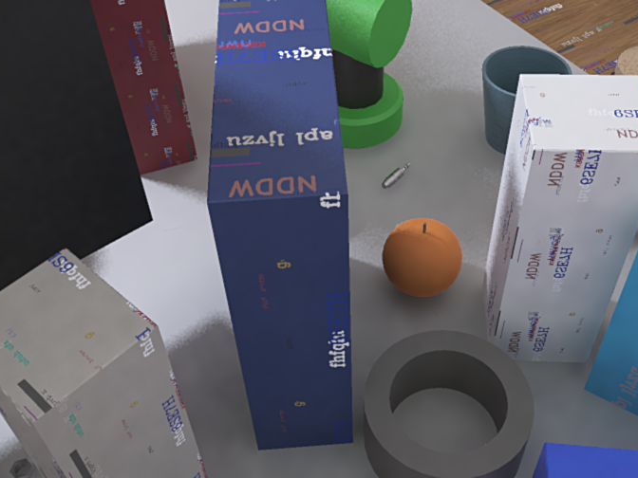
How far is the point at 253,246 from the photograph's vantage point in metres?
0.38

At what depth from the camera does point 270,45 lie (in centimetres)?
44.3

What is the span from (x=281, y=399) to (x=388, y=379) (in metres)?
0.07

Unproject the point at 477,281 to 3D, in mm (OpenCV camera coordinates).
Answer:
(128, 34, 628)

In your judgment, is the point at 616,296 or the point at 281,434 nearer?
the point at 281,434

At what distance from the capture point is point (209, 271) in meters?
0.65

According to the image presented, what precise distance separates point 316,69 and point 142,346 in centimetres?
17.4

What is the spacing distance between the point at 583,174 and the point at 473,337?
14.9cm

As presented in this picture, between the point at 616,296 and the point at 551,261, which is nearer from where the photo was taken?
the point at 551,261

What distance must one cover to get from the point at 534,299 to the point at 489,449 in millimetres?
106

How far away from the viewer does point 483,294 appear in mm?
615

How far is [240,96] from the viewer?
1.353ft

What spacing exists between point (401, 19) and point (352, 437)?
361 mm

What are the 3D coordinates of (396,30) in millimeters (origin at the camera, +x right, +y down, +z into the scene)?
(67, -181, 680)

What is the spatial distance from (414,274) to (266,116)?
0.23 meters

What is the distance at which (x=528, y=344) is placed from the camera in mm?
559

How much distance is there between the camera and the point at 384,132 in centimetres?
73.4

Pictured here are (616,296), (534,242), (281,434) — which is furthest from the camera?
(616,296)

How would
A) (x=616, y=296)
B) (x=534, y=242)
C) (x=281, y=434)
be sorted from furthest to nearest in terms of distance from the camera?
1. (x=616, y=296)
2. (x=281, y=434)
3. (x=534, y=242)

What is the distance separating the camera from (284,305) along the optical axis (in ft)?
1.38

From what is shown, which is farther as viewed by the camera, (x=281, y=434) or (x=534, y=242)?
(x=281, y=434)

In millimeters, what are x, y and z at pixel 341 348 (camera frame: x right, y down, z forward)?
(13, 63, 452)

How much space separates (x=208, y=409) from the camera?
0.56m
